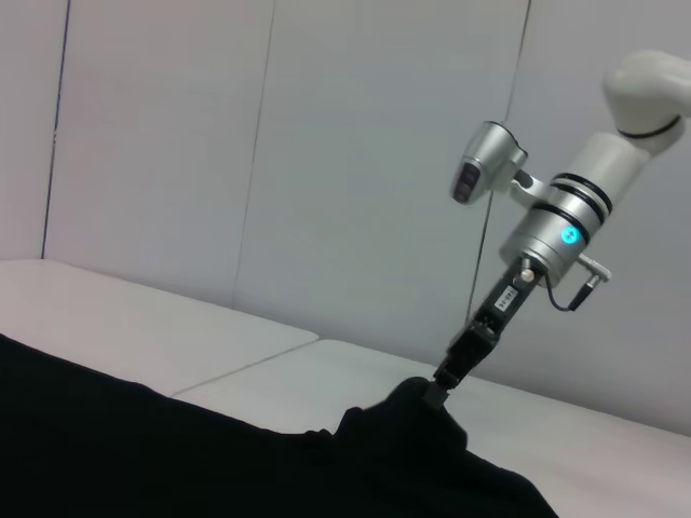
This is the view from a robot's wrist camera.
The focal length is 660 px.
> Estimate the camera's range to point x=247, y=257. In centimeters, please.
98.6
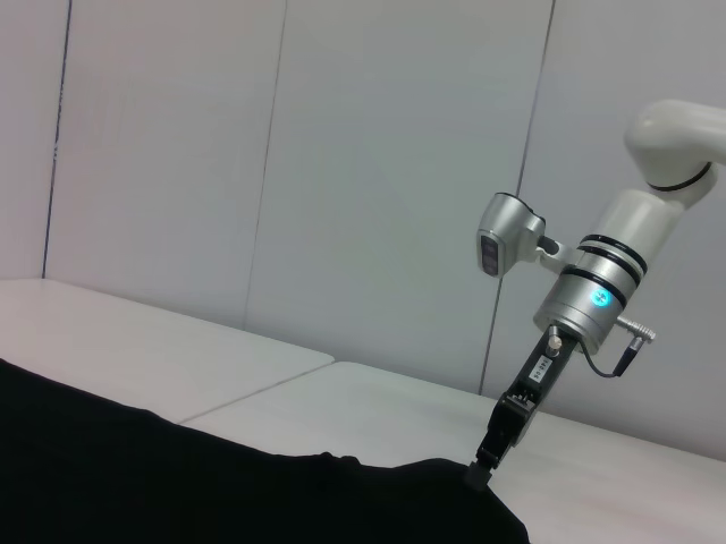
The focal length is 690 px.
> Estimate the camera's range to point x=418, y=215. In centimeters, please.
89.9
